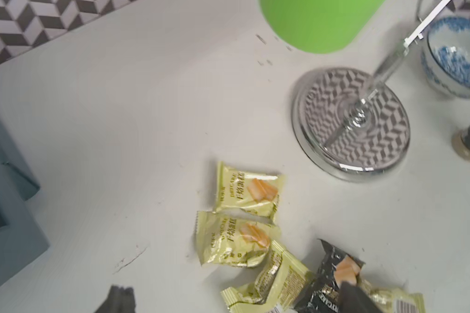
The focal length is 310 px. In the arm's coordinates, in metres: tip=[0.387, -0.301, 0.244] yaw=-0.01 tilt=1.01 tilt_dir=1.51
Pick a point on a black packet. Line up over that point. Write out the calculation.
Black packet: at (316, 307)
Where the gripper would land: (196, 306)
Gap right in the image ≈ 0.111 m
Gap up in the image ≈ -0.001 m
Image right, in the arm's axes = (cos(yaw), sin(yaw)) = (cos(-0.01), sin(-0.01)) = (1.000, -0.010)
Image up, in the arm's axes = (-sin(yaw), cos(yaw)) = (0.010, 1.000)
Move = gap right · image right + gap up · image up = 0.111 · (1.000, -0.010) + (-0.001) · (0.010, 1.000) = (0.111, -0.002) m
New position = tip + move = (0.387, -0.301) + (0.111, -0.002) = (0.498, -0.303) m
Length of the move = √(0.111² + (-0.002)²) = 0.111 m
Lined up already (within 0.02 m)? 0.111 ≥ 0.02, so no
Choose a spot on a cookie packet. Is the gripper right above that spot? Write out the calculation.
Cookie packet: at (257, 301)
Where the gripper would land: (196, 306)
Gap right in the image ≈ 0.057 m
Gap up in the image ≈ 0.004 m
Image right, in the arm's axes = (cos(yaw), sin(yaw)) = (cos(-0.01), sin(-0.01)) = (1.000, -0.010)
Image up, in the arm's axes = (-sin(yaw), cos(yaw)) = (0.010, 1.000)
Move = gap right · image right + gap up · image up = 0.057 · (1.000, -0.010) + 0.004 · (0.010, 1.000) = (0.057, 0.003) m
New position = tip + move = (0.387, -0.301) + (0.057, 0.003) = (0.444, -0.298) m
Length of the move = √(0.057² + 0.003²) = 0.057 m
Lined up (within 0.02 m)? 0.057 ≥ 0.02, so no
